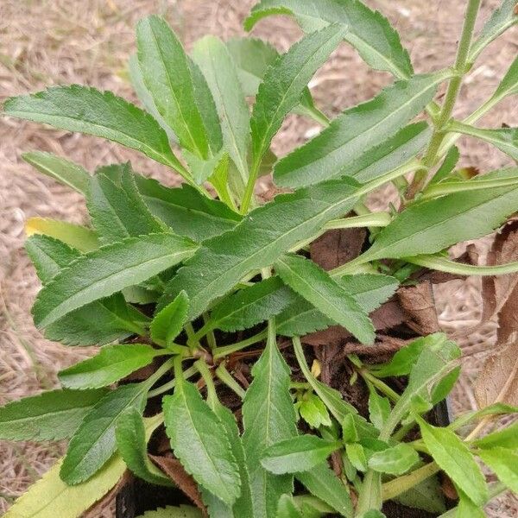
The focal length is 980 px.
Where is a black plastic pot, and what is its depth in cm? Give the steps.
Pixel: (162, 497)
Opposite edges: (116, 508), (450, 412)
Size in the image = sqrt((450 - 116)^2 + (508 - 412)^2) = 348 px
True size ≈ 12.0 cm
Depth = focal length * true size / size in the image = 980 * 12.0 / 348 = 33.8 cm
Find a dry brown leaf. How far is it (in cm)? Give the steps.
Pixel: (180, 478)
Opposite edges: (154, 455), (205, 514)
Size in the image = sqrt((205 - 154)^2 + (514 - 455)^2) = 78 px
True size ≈ 2.5 cm
Depth = focal length * true size / size in the image = 980 * 2.5 / 78 = 31.4 cm
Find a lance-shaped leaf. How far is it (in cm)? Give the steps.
Pixel: (259, 241)
Opposite edges: (159, 305), (352, 180)
Size in the image = sqrt((352 - 159)^2 + (305 - 180)^2) = 230 px
True size ≈ 7.1 cm
Depth = focal length * true size / size in the image = 980 * 7.1 / 230 = 30.3 cm
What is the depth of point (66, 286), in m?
0.292
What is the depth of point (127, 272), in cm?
29.8
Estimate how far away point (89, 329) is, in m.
0.318
